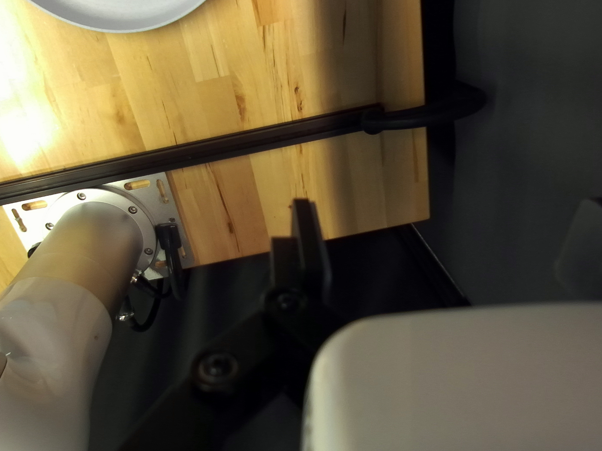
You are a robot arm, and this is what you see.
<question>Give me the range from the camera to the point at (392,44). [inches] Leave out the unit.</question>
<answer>17.3</answer>
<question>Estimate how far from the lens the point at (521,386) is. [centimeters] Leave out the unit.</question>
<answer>6.8</answer>
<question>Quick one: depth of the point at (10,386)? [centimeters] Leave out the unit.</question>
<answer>24.6</answer>
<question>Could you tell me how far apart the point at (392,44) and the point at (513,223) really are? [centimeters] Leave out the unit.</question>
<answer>22.8</answer>
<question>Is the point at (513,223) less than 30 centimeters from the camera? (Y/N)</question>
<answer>N</answer>
